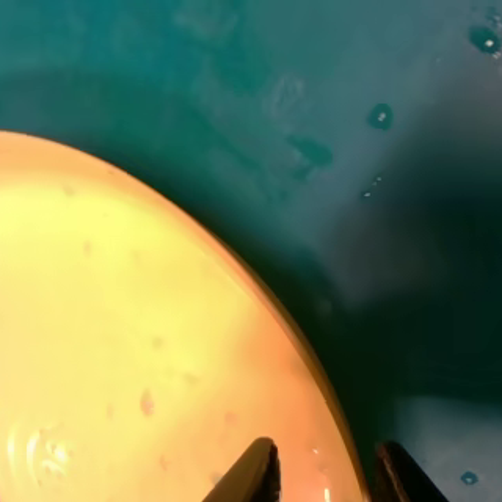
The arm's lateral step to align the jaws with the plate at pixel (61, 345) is three inches left.
